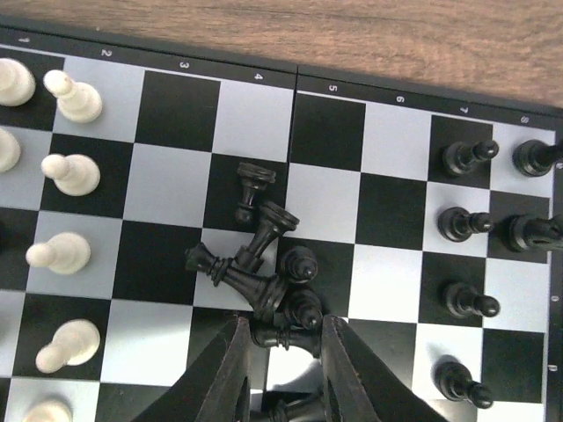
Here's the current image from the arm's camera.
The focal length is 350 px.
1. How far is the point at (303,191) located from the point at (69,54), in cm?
~11.2 cm
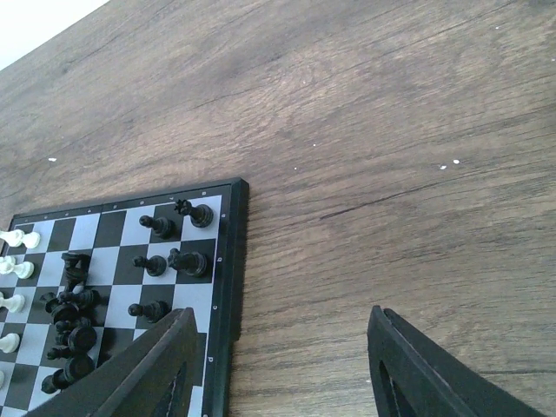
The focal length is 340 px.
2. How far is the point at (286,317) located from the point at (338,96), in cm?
~16.4 cm
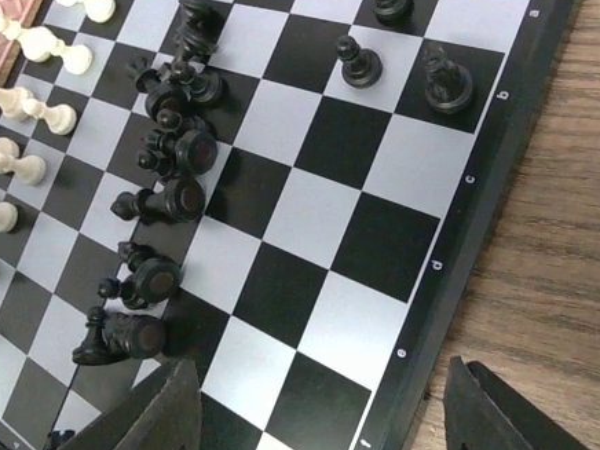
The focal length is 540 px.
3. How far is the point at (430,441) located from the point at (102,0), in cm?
~25.8 cm
